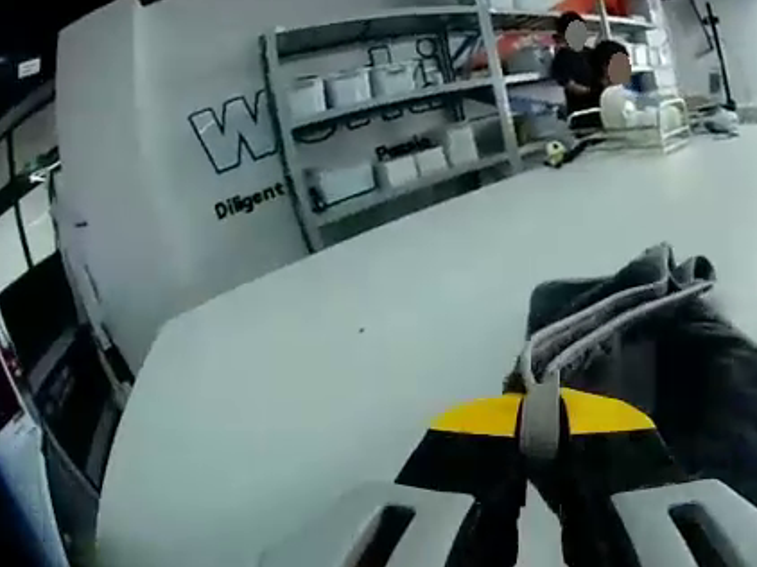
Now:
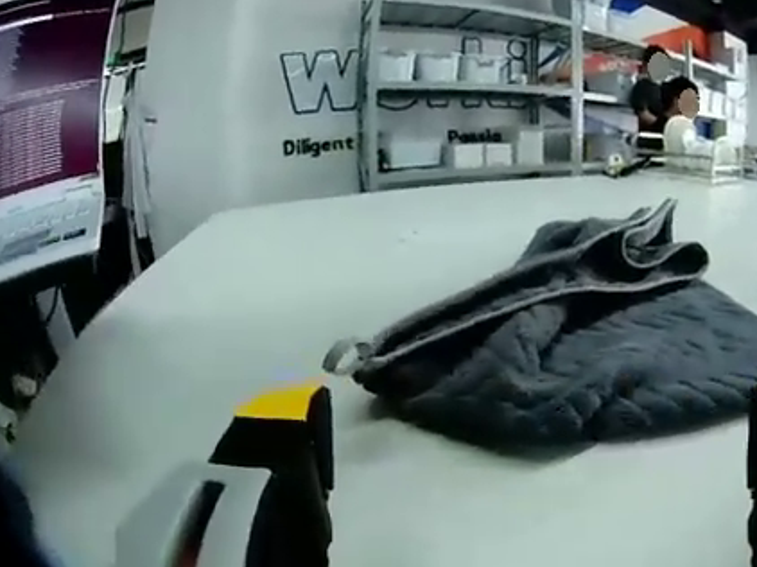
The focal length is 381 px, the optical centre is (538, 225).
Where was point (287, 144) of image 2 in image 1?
[219, 207]
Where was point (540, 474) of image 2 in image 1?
out of view
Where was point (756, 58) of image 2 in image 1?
[671, 2]
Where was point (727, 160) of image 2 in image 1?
[673, 123]
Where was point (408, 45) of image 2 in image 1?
[313, 72]
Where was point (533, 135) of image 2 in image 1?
[462, 132]
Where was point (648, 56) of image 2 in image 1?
[564, 25]
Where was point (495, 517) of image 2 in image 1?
out of view
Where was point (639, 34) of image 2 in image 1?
[548, 4]
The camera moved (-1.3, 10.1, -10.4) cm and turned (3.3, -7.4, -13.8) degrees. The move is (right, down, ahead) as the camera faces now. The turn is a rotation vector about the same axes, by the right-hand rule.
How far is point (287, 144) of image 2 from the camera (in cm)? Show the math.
In image 1: (219, 207)
Lens distortion: too large to triangulate
Estimated depth: about 222.3 cm
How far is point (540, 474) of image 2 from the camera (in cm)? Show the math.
In image 1: out of view, so can't triangulate
Estimated depth: about 15.2 cm
